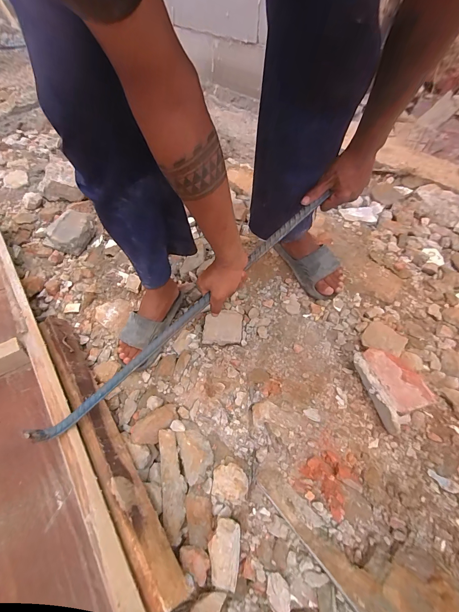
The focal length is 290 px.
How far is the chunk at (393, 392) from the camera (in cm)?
57.6
